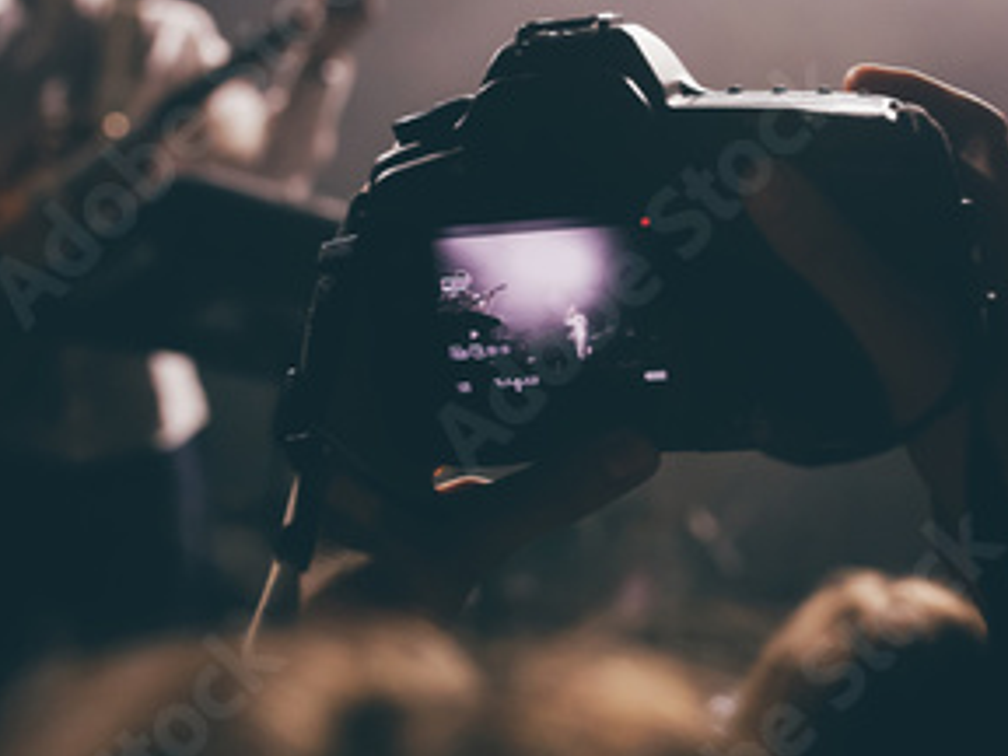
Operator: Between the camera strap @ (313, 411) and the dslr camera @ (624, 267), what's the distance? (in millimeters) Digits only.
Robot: 75
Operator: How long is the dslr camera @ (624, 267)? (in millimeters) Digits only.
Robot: 147
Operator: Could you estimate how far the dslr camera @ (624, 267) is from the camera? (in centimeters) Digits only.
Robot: 35.8
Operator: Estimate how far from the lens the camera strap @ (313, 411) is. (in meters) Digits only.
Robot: 0.359
